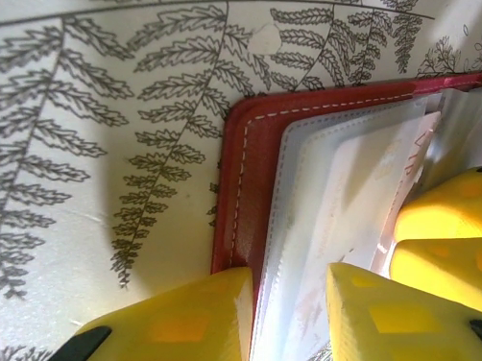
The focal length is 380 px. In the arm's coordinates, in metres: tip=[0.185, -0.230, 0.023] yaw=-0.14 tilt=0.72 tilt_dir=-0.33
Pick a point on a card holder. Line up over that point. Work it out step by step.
Card holder: pixel (251, 160)
Where the gripper would land: (281, 274)
Offset right in the image ≈ -0.004 m
Offset up in the image ≈ 0.037 m
Image right, in the arm's axes = (cos(yaw), sin(yaw)) = (cos(-0.14), sin(-0.14)) = (0.990, -0.140)
Image up, in the arm's axes = (-sin(yaw), cos(yaw)) = (0.140, 0.990)
Move = offset right * image right + offset up * image up = -0.004 * (0.990, -0.140) + 0.037 * (0.140, 0.990) = (0.001, 0.037) m
New position = tip + move = (0.185, -0.230) + (0.001, 0.037) = (0.186, -0.193) m
Length of the move = sqrt(0.001^2 + 0.037^2) = 0.037 m
Lined up before moving (within 0.02 m)? 0.037 >= 0.02, so no
